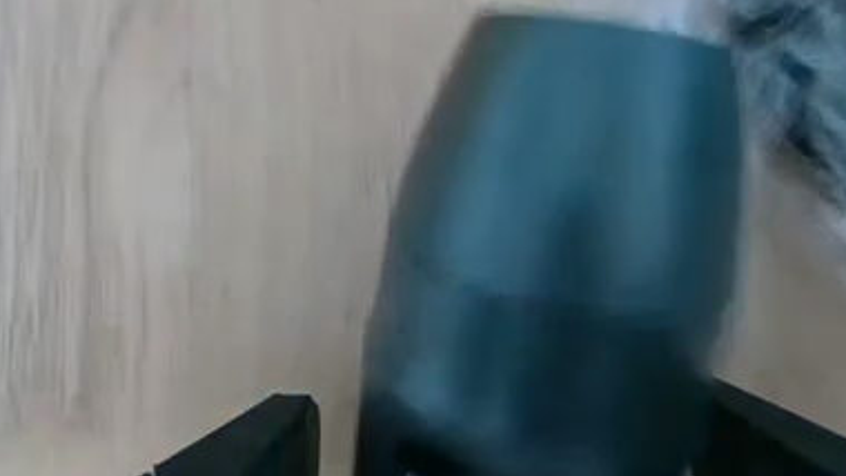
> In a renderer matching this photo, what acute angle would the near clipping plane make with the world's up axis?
82°
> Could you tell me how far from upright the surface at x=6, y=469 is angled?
90°
